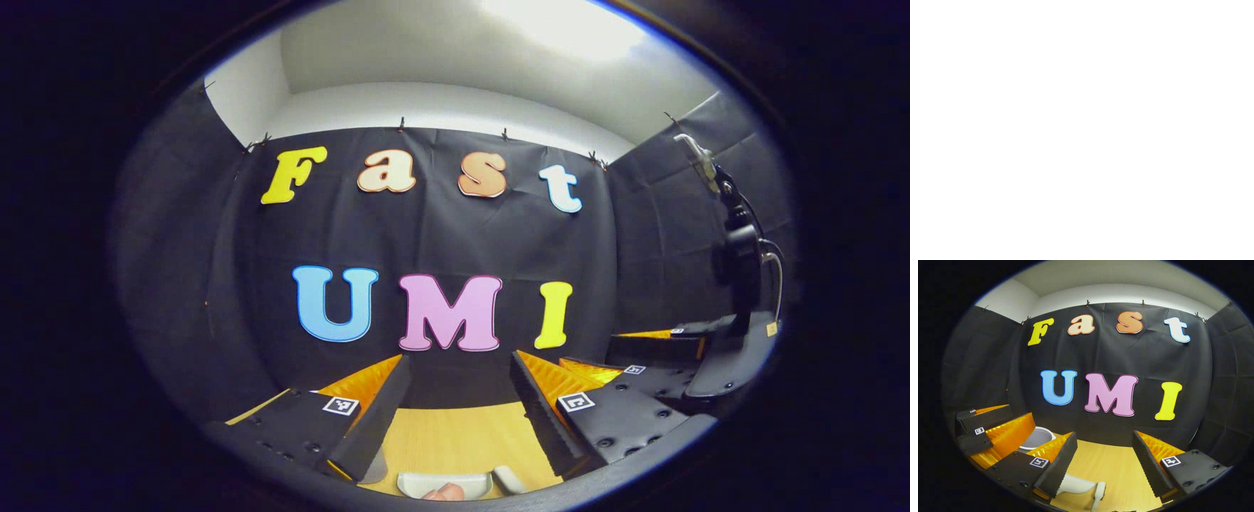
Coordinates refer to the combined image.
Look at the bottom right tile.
> Camera distance of point (1138, 451)?
[A] 29 centimetres [B] 17 centimetres [C] 10 centimetres
C
> Estimate depth: point (1154, 469).
[A] 22 centimetres [B] 11 centimetres [C] 2 centimetres [D] 5 centimetres
D
> What's the depth of point (1164, 373) in this frame?
[A] 14 centimetres [B] 23 centimetres [C] 38 centimetres [D] 9 centimetres
C
